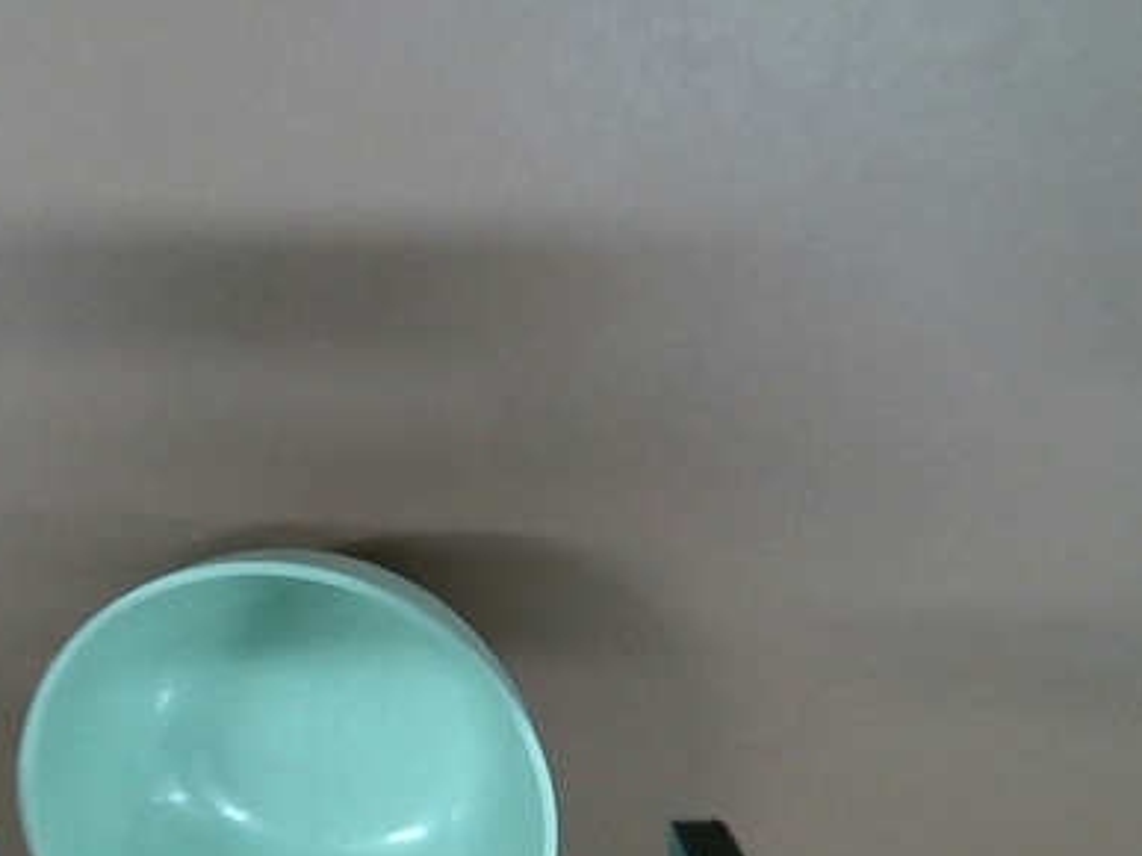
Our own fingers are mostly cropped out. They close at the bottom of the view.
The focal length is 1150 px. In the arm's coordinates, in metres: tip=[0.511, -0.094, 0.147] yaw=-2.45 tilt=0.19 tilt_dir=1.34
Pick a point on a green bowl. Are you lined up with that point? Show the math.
Green bowl: at (290, 795)
Where the gripper would land: (453, 514)
Offset right in the picture ≈ -0.047 m
Offset up in the picture ≈ -0.086 m
Picture right, in the arm's axes = (cos(yaw), sin(yaw)) = (cos(-2.45), sin(-2.45)) = (-0.770, -0.638)
Picture up, in the arm's axes = (-sin(yaw), cos(yaw)) = (0.638, -0.770)
Move = offset right * picture right + offset up * picture up = -0.047 * (-0.770, -0.638) + (-0.086) * (0.638, -0.770) = (-0.019, 0.096) m
Target = tip + move = (0.511, -0.094) + (-0.019, 0.096) = (0.492, 0.002) m
Length of the move = sqrt((-0.019)^2 + 0.096^2) = 0.098 m
Lined up (within 0.02 m)? 0.098 >= 0.02, so no
